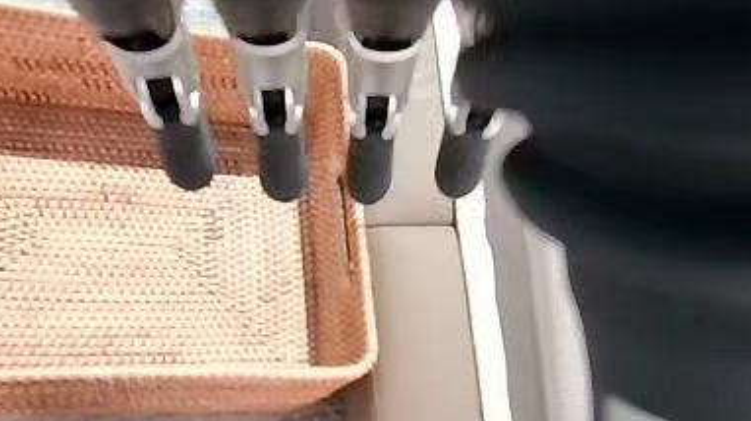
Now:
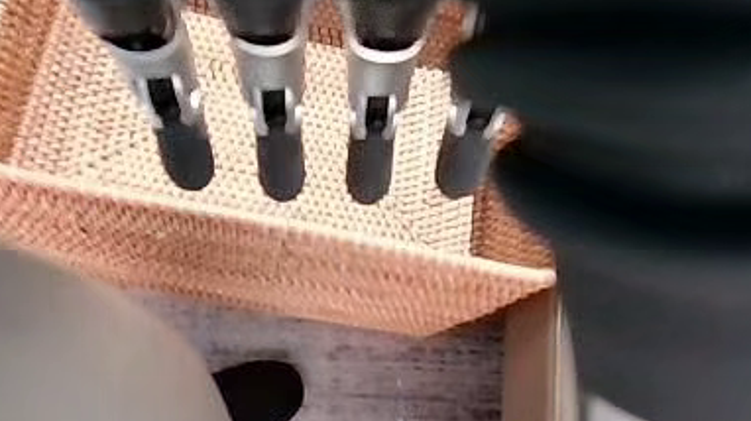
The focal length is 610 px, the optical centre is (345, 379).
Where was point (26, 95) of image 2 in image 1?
out of view
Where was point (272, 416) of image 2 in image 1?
out of view
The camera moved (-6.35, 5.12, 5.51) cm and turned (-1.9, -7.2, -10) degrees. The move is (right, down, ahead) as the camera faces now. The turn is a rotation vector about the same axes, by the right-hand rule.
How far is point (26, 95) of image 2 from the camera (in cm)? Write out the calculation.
Same point in image 1: out of view, so can't triangulate
Depth by eye ≈ 50.8 cm
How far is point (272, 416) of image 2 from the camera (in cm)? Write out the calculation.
Same point in image 1: out of view, so can't triangulate
Depth by eye ≈ 57.5 cm
